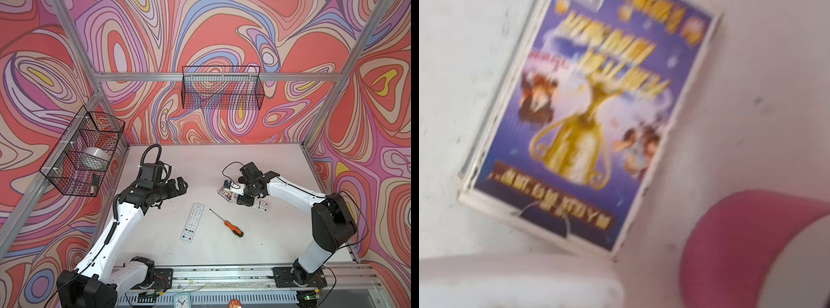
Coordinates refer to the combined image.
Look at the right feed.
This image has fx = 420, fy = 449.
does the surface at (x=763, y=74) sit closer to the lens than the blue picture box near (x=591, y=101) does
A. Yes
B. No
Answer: B. No
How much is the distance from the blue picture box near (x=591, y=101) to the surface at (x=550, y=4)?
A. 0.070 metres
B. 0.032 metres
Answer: B. 0.032 metres
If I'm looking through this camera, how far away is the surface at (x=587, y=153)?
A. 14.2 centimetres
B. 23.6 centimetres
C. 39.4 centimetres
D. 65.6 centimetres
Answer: A. 14.2 centimetres
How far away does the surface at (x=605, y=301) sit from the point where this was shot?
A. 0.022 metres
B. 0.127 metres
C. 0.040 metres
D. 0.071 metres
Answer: D. 0.071 metres
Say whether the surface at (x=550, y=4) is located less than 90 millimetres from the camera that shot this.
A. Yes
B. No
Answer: B. No
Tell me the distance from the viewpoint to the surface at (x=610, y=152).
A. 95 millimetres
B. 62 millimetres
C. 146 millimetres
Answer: C. 146 millimetres
